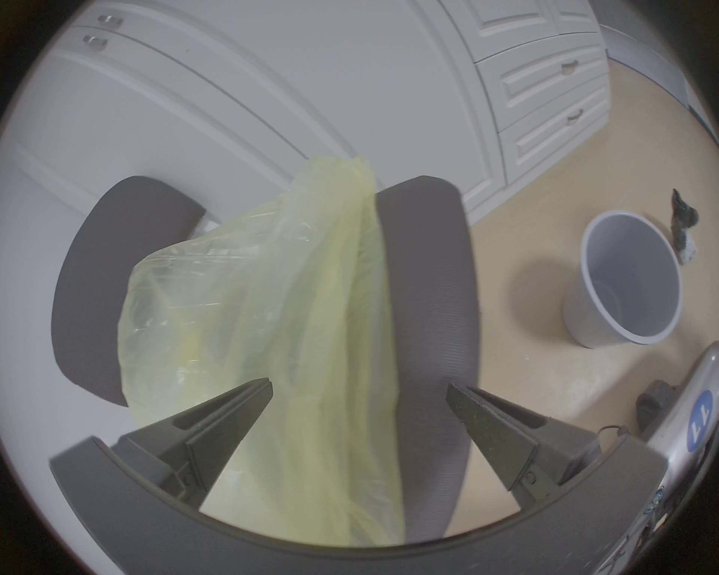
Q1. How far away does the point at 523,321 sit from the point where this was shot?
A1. Estimated at 40.0 cm.

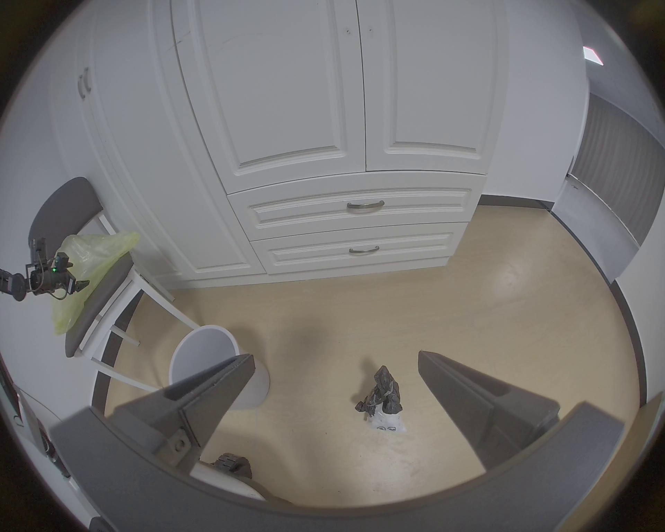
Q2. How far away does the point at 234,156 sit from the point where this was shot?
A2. Estimated at 37.1 cm.

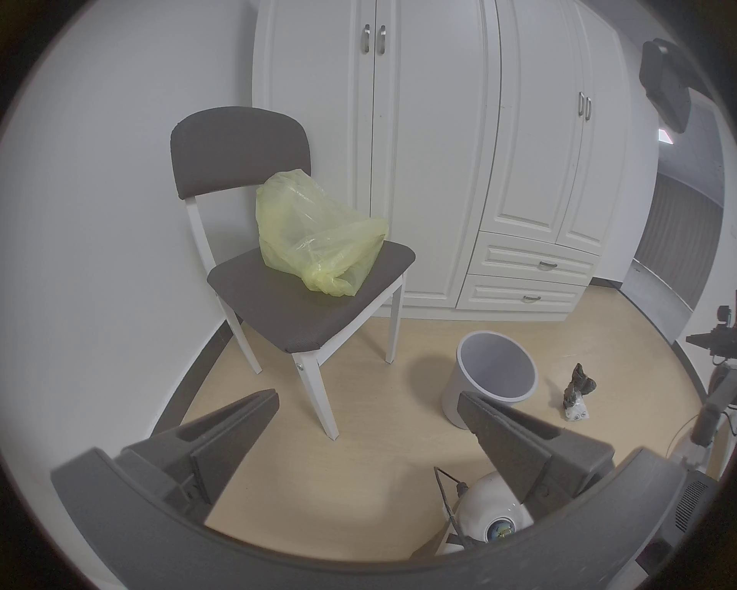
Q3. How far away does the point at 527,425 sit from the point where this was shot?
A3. Estimated at 5.0 cm.

